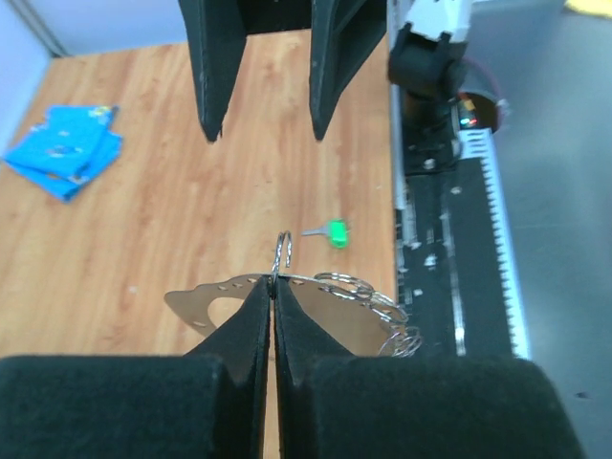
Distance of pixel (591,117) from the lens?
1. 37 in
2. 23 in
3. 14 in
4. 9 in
2. 23 in
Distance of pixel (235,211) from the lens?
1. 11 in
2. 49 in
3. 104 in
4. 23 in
4. 23 in
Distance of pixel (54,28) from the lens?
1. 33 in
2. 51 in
1. 33 in
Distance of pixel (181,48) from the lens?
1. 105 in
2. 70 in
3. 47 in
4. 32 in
4. 32 in
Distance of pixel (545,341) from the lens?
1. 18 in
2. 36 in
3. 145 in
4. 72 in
1. 18 in
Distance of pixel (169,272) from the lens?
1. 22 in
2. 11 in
1. 22 in
